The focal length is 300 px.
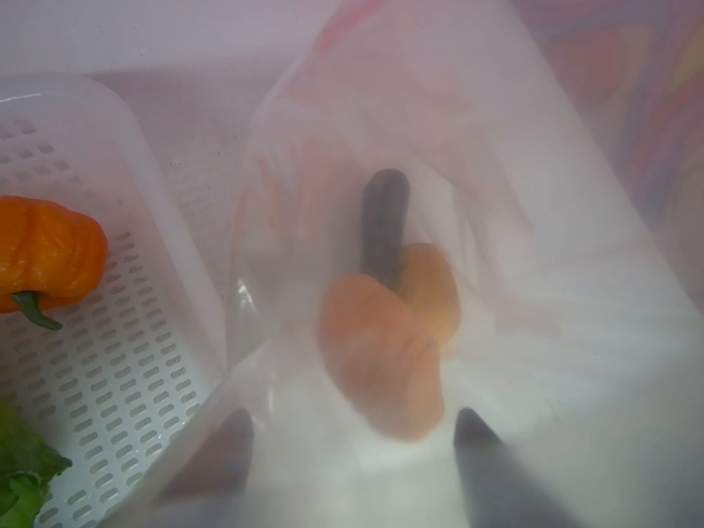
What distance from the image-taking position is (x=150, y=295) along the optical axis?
0.239 m

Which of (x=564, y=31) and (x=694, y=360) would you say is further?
(x=564, y=31)

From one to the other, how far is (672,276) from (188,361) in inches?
23.46

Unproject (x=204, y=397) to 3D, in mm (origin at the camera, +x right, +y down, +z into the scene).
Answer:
(-115, 97, 232)

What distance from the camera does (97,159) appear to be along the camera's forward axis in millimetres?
193

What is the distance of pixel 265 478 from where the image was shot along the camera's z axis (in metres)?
0.220

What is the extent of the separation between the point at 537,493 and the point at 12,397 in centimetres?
31.1

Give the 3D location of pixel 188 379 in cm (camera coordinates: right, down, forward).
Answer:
(-12.8, 8.4, 23.3)

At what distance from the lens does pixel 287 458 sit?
9.01 inches

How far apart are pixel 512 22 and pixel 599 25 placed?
0.121 metres

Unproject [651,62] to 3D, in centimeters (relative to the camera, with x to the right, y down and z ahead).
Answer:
(41.0, -25.8, 39.6)

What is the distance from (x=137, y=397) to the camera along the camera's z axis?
0.222m

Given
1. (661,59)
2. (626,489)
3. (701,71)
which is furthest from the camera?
(661,59)

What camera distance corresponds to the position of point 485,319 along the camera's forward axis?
314 millimetres

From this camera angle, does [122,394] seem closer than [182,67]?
Yes

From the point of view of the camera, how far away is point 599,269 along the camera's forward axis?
372 millimetres

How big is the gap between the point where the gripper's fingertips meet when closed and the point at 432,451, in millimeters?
209

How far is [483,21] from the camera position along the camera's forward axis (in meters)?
0.438

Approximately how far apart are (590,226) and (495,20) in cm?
32.4

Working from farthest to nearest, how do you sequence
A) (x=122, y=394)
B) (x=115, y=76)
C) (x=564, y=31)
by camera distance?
(x=564, y=31), (x=115, y=76), (x=122, y=394)

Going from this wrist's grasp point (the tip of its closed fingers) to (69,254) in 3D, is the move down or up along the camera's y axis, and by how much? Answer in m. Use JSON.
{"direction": "up", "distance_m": 0.055}

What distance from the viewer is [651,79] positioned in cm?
40.2

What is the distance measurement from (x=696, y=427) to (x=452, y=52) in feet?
1.739

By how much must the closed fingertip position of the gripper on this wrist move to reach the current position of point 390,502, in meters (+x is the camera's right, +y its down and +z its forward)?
(0.032, 0.131, 0.146)

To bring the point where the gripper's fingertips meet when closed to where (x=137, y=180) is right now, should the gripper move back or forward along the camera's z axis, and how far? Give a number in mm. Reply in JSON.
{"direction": "forward", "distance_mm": 68}

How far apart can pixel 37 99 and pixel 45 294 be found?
0.353 feet

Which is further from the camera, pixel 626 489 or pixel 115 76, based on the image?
pixel 626 489
